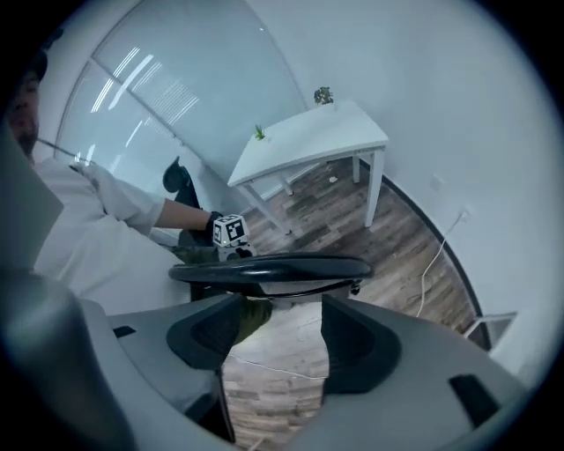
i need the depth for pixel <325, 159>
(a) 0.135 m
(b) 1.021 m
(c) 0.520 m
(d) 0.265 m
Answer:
(c) 0.520 m
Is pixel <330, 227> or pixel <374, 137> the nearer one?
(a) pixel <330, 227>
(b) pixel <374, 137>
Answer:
(b) pixel <374, 137>
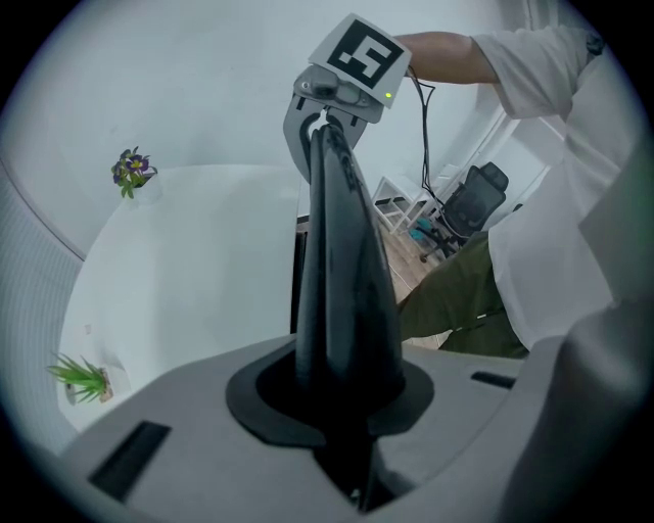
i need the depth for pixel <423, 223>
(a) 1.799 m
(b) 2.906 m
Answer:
(a) 1.799 m
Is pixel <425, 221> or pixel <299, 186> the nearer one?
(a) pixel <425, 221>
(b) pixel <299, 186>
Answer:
(b) pixel <299, 186>
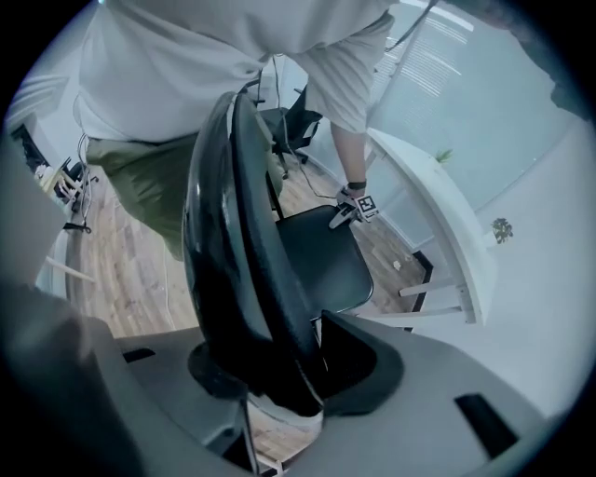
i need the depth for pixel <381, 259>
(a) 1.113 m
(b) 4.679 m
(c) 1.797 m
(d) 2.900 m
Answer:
(a) 1.113 m
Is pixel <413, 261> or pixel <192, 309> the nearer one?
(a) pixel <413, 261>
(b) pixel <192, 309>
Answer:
(b) pixel <192, 309>
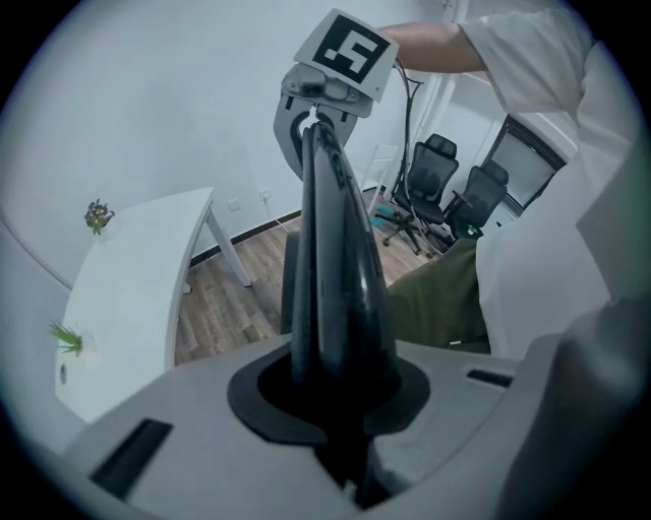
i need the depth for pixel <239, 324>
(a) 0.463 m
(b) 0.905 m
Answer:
(b) 0.905 m
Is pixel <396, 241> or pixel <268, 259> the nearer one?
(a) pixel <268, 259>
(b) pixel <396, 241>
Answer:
(a) pixel <268, 259>
